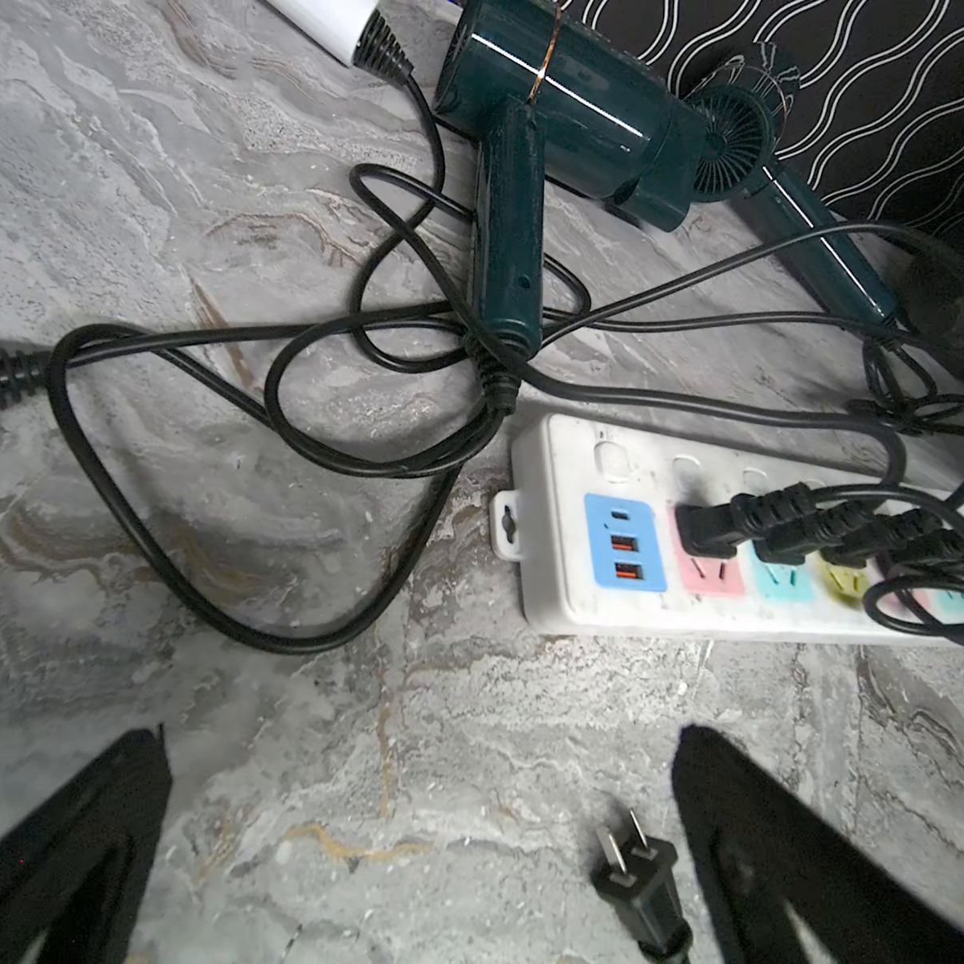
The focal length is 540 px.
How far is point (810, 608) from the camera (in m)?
0.232
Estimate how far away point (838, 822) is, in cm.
23.4
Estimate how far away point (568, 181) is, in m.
0.312
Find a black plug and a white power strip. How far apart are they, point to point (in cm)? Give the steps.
Black plug: pixel (636, 885), depth ≈ 17.7 cm
White power strip: pixel (582, 520), depth ≈ 20.5 cm
Difference across the image ≈ 11.0 cm
Depth difference = 20.5 − 17.7 = 2.8 cm
Total distance = √(difference across the image² + depth difference²) = √(11.0² + 2.8²) = 11.4 cm
